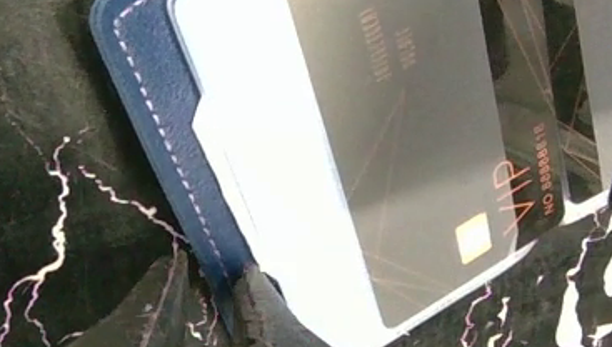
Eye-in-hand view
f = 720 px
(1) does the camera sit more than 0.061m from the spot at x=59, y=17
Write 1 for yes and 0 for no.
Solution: 1
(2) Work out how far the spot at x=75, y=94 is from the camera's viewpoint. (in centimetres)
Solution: About 13.5cm.
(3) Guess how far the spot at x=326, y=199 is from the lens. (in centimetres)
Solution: About 14.5cm.
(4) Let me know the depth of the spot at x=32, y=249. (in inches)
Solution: About 5.6in.
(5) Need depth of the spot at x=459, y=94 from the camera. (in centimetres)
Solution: About 15.2cm.
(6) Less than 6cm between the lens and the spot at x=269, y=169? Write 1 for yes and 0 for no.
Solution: 0
